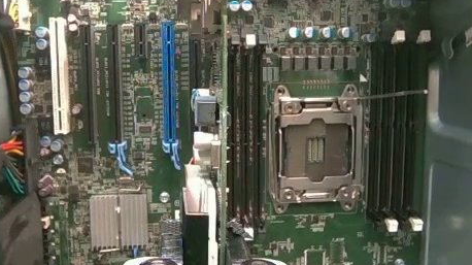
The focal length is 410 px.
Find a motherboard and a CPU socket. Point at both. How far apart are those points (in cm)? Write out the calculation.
Motherboard: at (129, 83), depth ≈ 31.2 cm
CPU socket: at (314, 133), depth ≈ 32.0 cm
Difference in the image plane ≈ 15.0 cm
Depth difference = 32.0 − 31.2 = 0.8 cm
Distance = √(difference in the image plane² + depth difference²) = √(15.0² + 0.8²) = 15.0 cm
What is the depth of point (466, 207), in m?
0.285
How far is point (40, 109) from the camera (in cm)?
30.9
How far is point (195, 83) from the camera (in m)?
0.311
